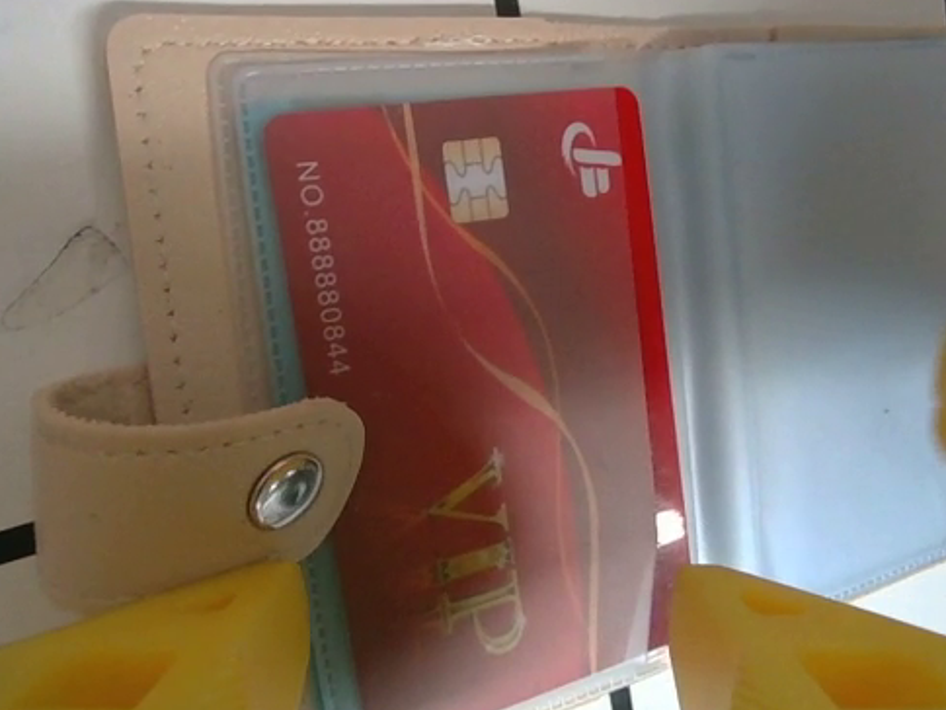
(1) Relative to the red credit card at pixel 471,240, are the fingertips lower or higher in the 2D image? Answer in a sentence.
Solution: In the 2D image, the fingertips appear lower than the red credit card at pixel 471,240.
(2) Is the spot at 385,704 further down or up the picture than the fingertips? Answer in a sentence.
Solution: In the picture, the spot at 385,704 appears further down.
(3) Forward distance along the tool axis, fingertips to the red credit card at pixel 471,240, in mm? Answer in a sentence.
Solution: Along the gripper's pointing direction, the red credit card at pixel 471,240 lies ahead of the fingertips by 29 mm.
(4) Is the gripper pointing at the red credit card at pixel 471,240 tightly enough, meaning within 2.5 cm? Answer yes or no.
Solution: No
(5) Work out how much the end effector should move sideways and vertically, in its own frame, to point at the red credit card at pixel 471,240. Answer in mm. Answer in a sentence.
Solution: The alignment correction needed for the red credit card at pixel 471,240 in the gripper frame is 3 mm to the left and 36 mm up.
